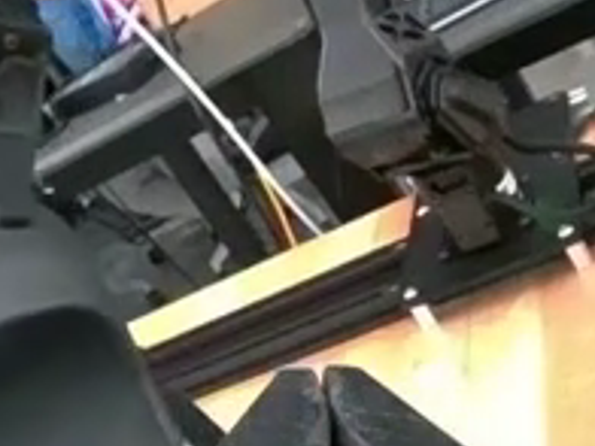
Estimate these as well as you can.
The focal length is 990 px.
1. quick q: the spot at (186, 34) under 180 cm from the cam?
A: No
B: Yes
B: Yes
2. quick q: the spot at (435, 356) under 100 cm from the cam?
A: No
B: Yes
B: Yes
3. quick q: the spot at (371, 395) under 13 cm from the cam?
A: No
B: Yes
B: Yes
